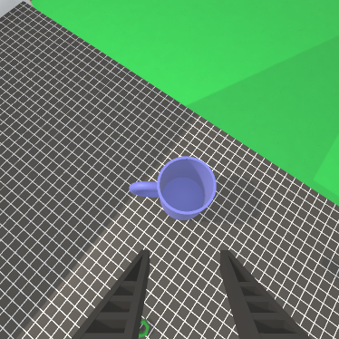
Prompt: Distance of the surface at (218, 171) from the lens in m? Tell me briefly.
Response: The depth of the surface at (218, 171) is 0.33 m.

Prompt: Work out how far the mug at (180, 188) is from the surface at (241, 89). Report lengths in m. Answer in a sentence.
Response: Taking depth into account, the mug at (180, 188) and the surface at (241, 89) are 1.05 m apart.

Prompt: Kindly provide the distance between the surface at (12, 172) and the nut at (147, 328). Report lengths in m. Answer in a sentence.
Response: The straight-line distance between the surface at (12, 172) and the nut at (147, 328) is 0.29 m.

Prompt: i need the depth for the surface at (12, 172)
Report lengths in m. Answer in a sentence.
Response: From the lens, the surface at (12, 172) is about 0.33 m away.

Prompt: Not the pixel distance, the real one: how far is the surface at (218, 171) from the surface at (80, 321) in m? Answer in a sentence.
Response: The 3D distance between the surface at (218, 171) and the surface at (80, 321) comes to 0.27 m.

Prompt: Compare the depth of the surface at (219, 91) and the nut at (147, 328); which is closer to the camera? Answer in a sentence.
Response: Between the surface at (219, 91) and the nut at (147, 328), the one closer to the camera is the nut at (147, 328).

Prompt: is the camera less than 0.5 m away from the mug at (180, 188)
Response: yes

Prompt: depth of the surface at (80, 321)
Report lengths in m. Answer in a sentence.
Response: Relative to the camera, the surface at (80, 321) sits at a depth of 0.28 m.

